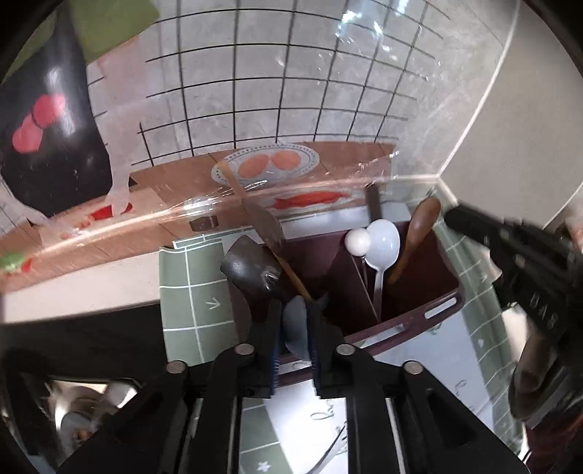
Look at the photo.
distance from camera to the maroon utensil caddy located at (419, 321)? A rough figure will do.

The maroon utensil caddy located at (419, 321) appears at a camera distance of 14 cm.

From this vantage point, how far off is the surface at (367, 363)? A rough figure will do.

The surface at (367, 363) appears at a camera distance of 7 cm.

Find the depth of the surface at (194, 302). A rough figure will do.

The surface at (194, 302) appears at a camera distance of 23 cm.

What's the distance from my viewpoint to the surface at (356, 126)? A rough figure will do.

The range from the camera to the surface at (356, 126) is 21 cm.

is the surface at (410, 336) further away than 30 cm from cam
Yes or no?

no

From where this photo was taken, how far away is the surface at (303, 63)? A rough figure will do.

As far as I can tell, the surface at (303, 63) is 14 cm from the camera.

